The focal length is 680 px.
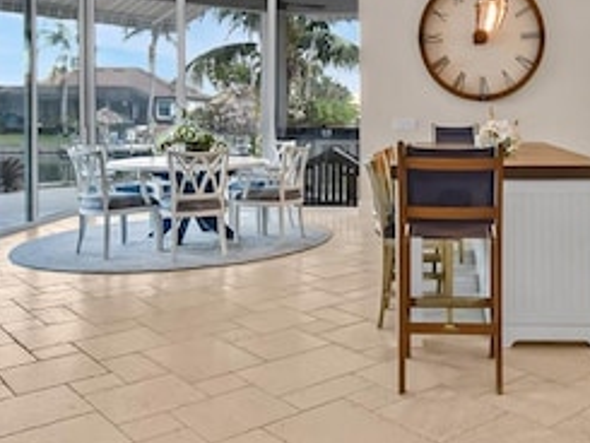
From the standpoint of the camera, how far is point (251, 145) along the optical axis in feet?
25.4

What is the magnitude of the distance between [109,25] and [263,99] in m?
1.88

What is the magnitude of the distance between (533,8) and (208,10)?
3597mm

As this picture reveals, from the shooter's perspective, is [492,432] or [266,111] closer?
[492,432]

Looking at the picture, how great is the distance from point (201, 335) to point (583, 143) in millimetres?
4851

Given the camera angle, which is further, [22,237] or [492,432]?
[22,237]

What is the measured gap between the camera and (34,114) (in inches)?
270

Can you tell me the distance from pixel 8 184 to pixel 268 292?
11.5 ft

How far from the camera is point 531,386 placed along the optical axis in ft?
9.12

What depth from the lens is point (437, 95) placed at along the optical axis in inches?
275

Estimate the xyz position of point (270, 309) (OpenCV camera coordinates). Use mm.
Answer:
(-97, 480, 4086)

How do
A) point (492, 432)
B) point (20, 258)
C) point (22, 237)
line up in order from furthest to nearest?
point (22, 237) > point (20, 258) > point (492, 432)

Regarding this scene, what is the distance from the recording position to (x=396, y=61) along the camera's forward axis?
7.01 m

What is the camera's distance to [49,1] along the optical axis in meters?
7.09

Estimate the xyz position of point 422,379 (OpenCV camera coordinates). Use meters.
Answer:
(0.57, 0.66, 2.95)

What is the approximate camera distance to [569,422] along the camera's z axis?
2.45 m

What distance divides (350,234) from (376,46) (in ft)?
7.10

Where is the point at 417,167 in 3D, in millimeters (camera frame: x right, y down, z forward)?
(510, -225, 2696)

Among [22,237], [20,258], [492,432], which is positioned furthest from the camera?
[22,237]

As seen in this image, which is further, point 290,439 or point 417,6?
point 417,6

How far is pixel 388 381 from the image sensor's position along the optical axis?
2951 mm

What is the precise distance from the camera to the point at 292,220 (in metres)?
7.05

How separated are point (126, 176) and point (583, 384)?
180 inches
